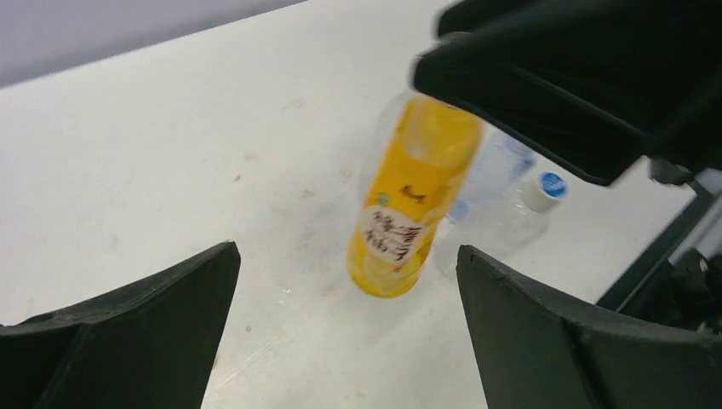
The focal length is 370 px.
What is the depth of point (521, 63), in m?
0.115
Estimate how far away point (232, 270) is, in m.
0.144
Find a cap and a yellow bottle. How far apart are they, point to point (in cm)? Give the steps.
Cap: at (545, 189), depth ≈ 31.0 cm
Yellow bottle: at (437, 134), depth ≈ 16.5 cm
Gap in the image plane ≈ 12.4 cm
Depth gap = 31.0 - 16.5 = 14.5 cm
Distance = √(gap in the image plane² + depth gap²) = √(12.4² + 14.5²) = 19.1 cm
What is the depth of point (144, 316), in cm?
8.5
